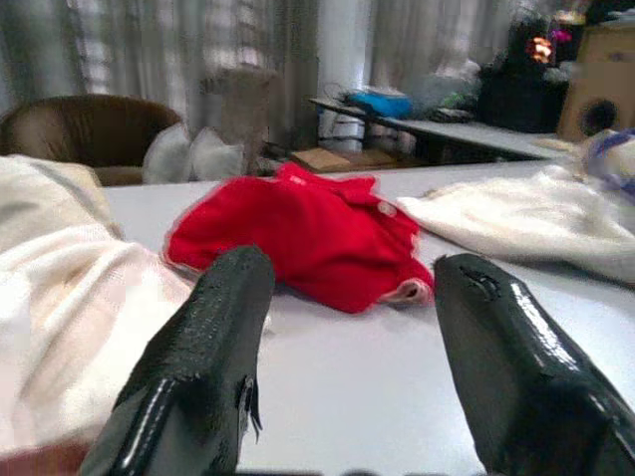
- Depth reading at pixel x=172, y=254?
- Maybe 32.6 cm.
- How far into the scene is pixel x=594, y=186, counting from the camera?
- The depth is 50.2 cm.
- What is the true 3D distance from pixel x=16, y=295 to pixel x=282, y=342?
- Just about 16.1 cm.
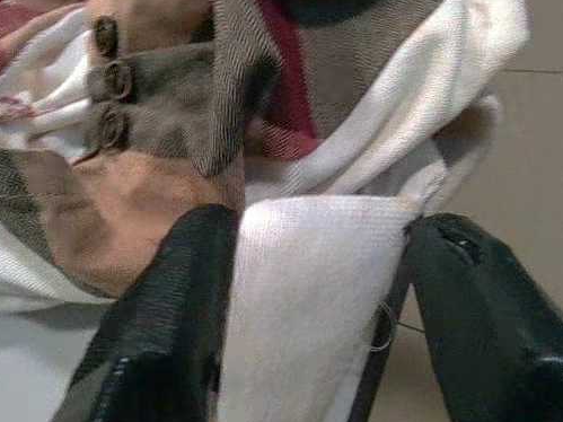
- Depth reading at pixel x=499, y=253?
- Maybe 7.8 cm.
- How far into the scene is pixel x=131, y=249, counting from the camera?
- The depth is 10.7 cm.
- What is the true 3D distance from pixel x=159, y=317 to pixel x=264, y=350?
- Just about 3.6 cm.
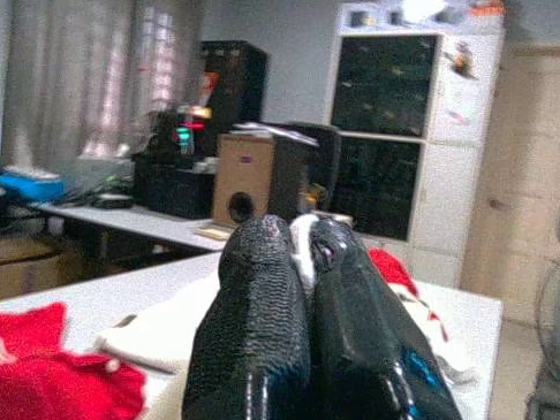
- Depth reading at pixel x=302, y=287?
- Maybe 7.6 cm.
- How far into the scene is pixel x=249, y=277, counting from the camera?
- The depth is 7.1 cm.
- What is the true 3D distance from pixel x=302, y=287 to pixel x=260, y=321?
- Just about 1.5 cm.
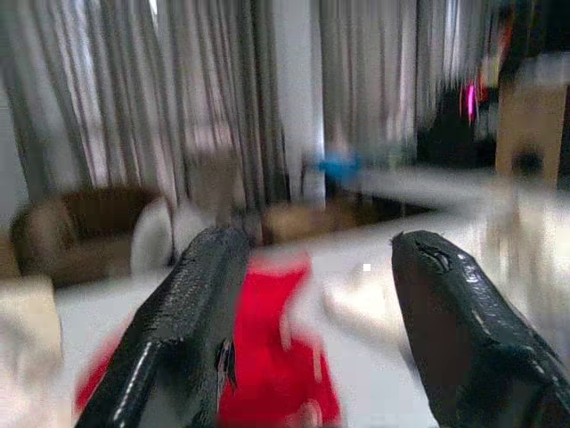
- Depth reading at pixel x=307, y=280?
- Maybe 59.1 cm.
- How far into the scene is pixel x=501, y=275, counting from the camera?
- The depth is 47.2 cm.
- What is the true 3D distance from pixel x=502, y=335 to pixel x=501, y=275?
- Just about 48.3 cm.
